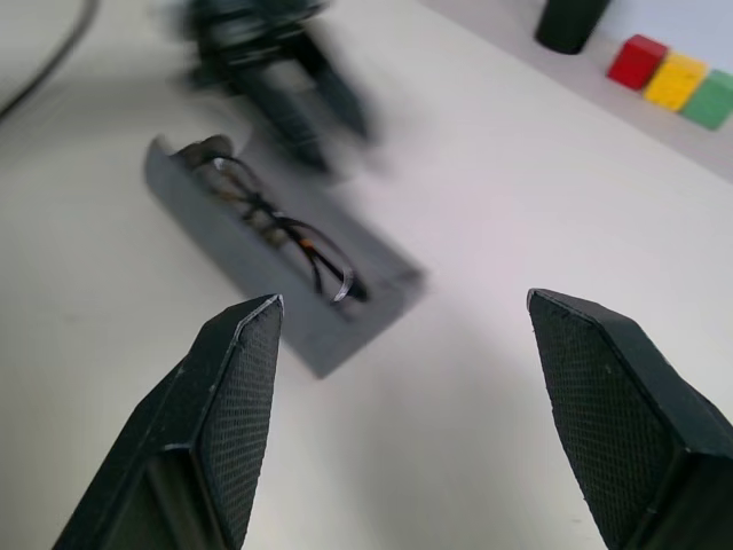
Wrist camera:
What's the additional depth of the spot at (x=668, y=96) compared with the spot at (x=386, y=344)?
9.1 inches
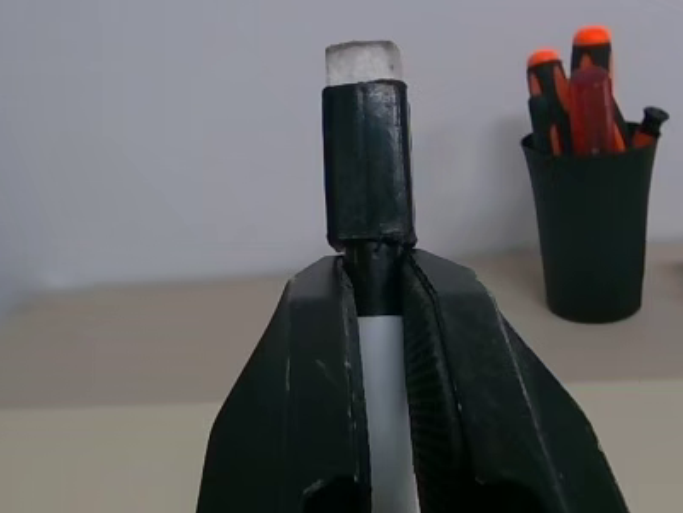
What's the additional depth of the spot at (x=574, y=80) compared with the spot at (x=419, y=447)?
13.4 inches
